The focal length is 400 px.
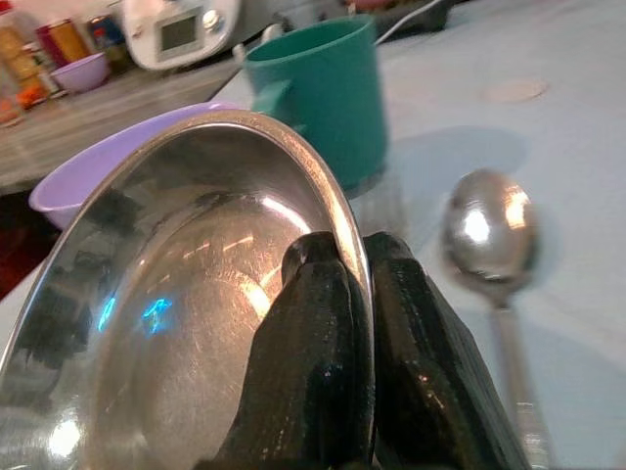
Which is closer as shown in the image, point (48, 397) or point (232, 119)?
point (232, 119)

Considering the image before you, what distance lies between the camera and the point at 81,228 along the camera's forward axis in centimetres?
15.7

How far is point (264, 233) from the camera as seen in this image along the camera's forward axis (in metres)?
0.138

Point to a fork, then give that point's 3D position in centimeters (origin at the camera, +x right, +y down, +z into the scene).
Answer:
(390, 211), at (4.4, -1.1, 22.1)

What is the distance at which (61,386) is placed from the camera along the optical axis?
0.509 ft

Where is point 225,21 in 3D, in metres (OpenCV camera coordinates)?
(-0.160, -0.387, 0.735)

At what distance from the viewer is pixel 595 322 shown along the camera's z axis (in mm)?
137

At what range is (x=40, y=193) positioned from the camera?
0.243 m

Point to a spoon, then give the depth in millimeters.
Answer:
(488, 245), 167 millimeters

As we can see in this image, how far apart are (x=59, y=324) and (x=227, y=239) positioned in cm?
8.0

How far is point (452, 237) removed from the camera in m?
0.181

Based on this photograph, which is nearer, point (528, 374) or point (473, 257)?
point (528, 374)

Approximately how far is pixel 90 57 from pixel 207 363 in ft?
3.905

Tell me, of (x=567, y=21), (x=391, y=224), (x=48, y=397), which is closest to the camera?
(x=48, y=397)

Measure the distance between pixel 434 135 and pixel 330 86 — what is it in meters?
0.123

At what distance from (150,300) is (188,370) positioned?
4.1 cm

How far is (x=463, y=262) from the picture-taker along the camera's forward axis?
170 mm

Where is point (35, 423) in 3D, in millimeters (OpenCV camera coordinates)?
(-102, 71, 147)

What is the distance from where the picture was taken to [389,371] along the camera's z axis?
0.201 feet
